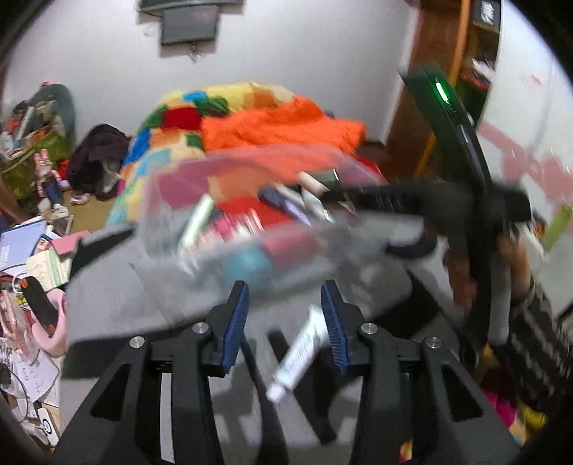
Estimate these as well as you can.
Question: Which one is more in the foreground, the spot at (385, 188) or the white tube seen at (299, 354)? If something is missing from the image, reply "None".
Answer: The spot at (385, 188) is the nearer one.

